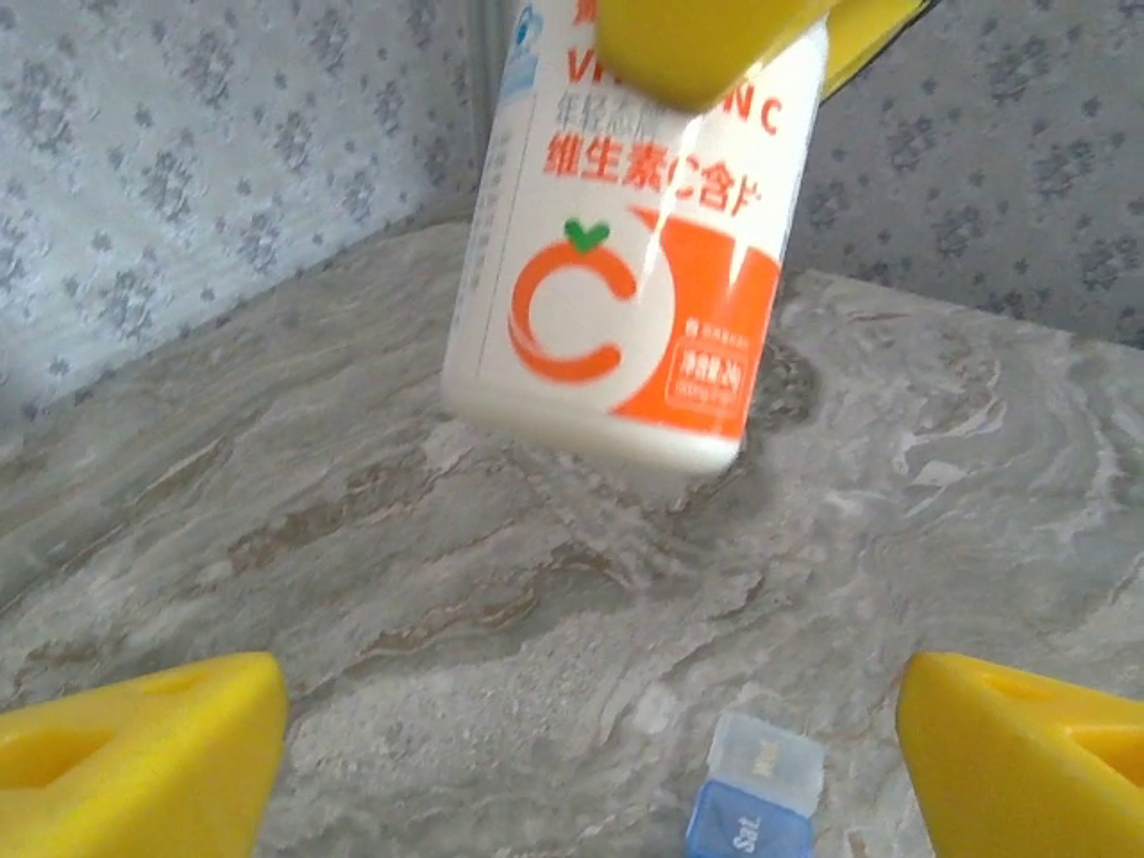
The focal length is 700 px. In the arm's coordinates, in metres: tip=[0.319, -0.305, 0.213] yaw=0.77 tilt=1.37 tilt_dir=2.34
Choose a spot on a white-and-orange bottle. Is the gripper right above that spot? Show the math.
White-and-orange bottle: at (626, 269)
Going straight down, the gripper lands: below the image
Offset right in the image: about 0.005 m
Offset up in the image: about 0.023 m
Image right, in the arm's axes = (cos(yaw), sin(yaw)) = (cos(0.77), sin(0.77)) = (0.718, 0.696)
Image up, in the arm's axes = (-sin(yaw), cos(yaw)) = (-0.696, 0.718)
Move = offset right * image right + offset up * image up = 0.005 * (0.718, 0.696) + 0.023 * (-0.696, 0.718) = (-0.012, 0.020) m
New position = tip + move = (0.319, -0.305) + (-0.012, 0.020) = (0.307, -0.285) m
Length of the move = sqrt((-0.012)^2 + 0.020^2) = 0.023 m
Lined up (within 0.02 m)? 0.023 >= 0.02, so no
